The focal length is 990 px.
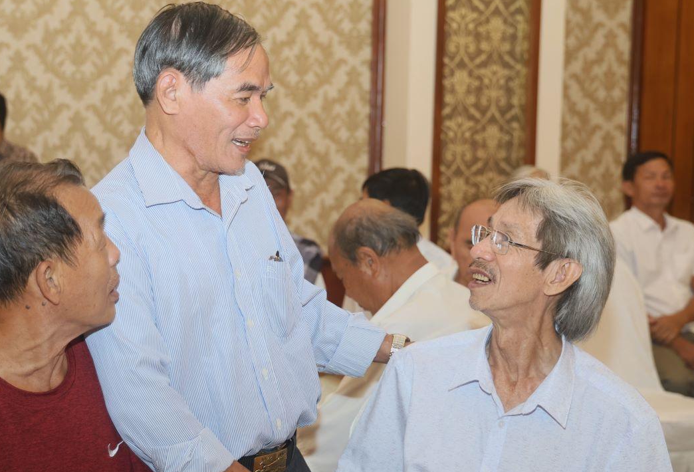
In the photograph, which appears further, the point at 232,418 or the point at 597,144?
the point at 597,144

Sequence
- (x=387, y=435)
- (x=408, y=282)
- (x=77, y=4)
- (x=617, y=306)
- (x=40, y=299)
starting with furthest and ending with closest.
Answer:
1. (x=77, y=4)
2. (x=617, y=306)
3. (x=408, y=282)
4. (x=387, y=435)
5. (x=40, y=299)

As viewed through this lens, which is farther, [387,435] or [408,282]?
[408,282]

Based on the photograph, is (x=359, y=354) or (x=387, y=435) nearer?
(x=387, y=435)

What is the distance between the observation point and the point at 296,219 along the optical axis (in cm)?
648

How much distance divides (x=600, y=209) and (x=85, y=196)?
1.07m

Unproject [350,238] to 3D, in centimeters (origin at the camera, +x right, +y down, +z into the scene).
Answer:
(1, 1, 335)

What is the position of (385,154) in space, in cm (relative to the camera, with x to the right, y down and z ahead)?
(25, -53, 650)

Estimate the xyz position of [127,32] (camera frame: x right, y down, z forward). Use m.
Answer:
(-1.34, -1.25, 6.17)

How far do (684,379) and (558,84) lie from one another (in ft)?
6.59

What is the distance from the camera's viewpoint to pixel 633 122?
7.11 metres

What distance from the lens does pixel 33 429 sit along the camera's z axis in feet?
5.66

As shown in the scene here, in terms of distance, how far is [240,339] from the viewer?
2.04 meters

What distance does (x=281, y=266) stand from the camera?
219cm

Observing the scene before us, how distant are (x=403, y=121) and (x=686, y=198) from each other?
2613 mm

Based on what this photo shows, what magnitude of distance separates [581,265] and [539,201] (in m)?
0.16

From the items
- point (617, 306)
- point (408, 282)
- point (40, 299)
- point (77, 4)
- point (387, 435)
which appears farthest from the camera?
point (77, 4)

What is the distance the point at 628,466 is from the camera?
1809 mm

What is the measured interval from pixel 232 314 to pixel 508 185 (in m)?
0.66

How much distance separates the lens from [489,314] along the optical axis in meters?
2.06

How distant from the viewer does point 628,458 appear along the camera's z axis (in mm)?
1814

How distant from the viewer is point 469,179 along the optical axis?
6258mm

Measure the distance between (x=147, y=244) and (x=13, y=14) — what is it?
4.57m
